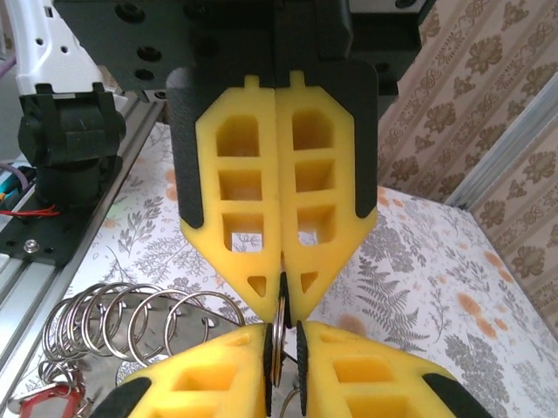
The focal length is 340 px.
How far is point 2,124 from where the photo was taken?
477mm

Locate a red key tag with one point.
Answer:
[39,406]

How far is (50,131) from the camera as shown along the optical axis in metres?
0.308

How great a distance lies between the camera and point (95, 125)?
33.4 centimetres

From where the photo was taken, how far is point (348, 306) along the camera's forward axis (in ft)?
1.469

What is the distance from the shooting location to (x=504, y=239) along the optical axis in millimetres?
725

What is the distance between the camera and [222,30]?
8.4cm

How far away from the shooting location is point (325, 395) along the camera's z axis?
5.8cm

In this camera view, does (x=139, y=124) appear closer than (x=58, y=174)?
No

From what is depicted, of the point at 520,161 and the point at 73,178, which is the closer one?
the point at 73,178

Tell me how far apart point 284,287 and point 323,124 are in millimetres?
44

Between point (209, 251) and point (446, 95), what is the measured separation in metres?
0.729

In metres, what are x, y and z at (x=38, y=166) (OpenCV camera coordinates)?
(-0.260, -0.045, 0.361)

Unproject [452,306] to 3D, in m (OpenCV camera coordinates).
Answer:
(0.261, 0.150, 0.517)

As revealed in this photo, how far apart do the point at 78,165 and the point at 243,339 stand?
1.187ft

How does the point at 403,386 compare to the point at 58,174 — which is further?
the point at 58,174

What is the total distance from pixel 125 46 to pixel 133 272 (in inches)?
13.02

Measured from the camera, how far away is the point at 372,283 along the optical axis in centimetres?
49.5
